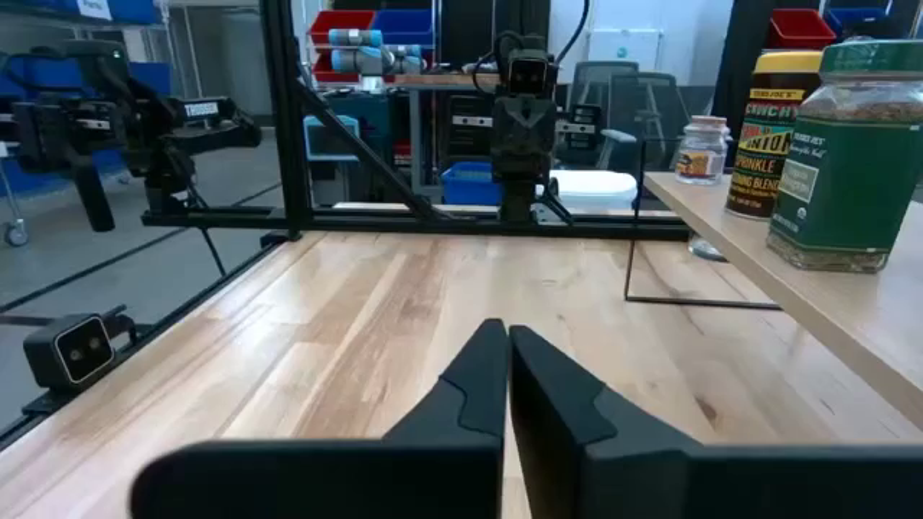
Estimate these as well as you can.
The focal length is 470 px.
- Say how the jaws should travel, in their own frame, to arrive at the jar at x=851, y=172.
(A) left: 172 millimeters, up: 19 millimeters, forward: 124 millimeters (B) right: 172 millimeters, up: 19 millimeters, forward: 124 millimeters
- B
